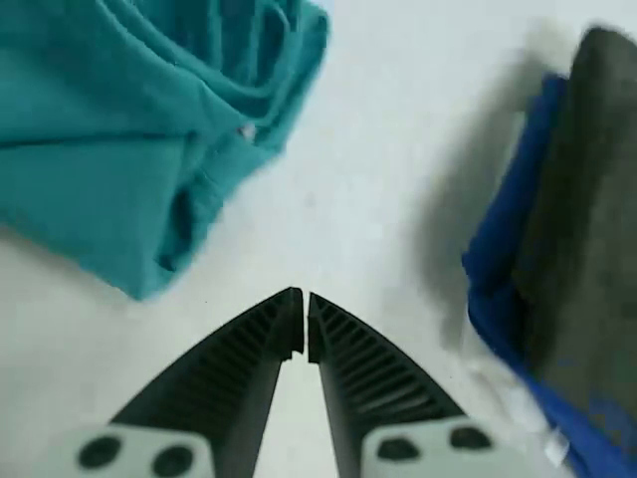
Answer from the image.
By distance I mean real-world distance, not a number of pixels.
The direct distance between the spot at pixel column 613, row 140 and the spot at pixel column 459, row 354 works out to 10.5 cm.
The camera is separated from the spot at pixel column 459, row 354 by 20.1 cm.
The estimated depth of the spot at pixel column 613, row 140 from the camera is 16.4 cm.
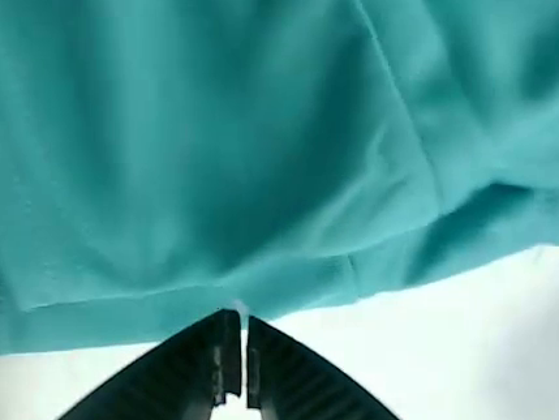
The direct distance between the spot at pixel column 345, row 64 and the spot at pixel column 379, row 326 works out to 6.8 cm.
The camera is separated from the spot at pixel column 473, row 320 by 15.8 cm.
The estimated depth of the spot at pixel column 542, row 67 from the camera is 13.7 cm.
